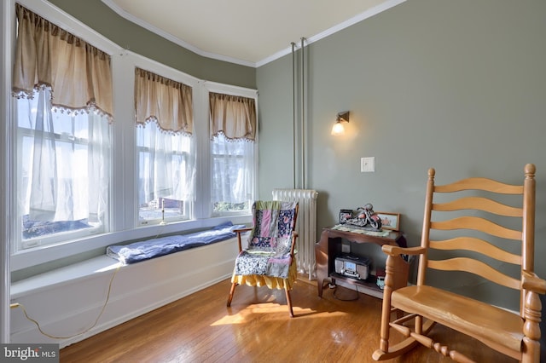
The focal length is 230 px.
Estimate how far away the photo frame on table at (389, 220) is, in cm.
201.0
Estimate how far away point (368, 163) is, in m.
2.184
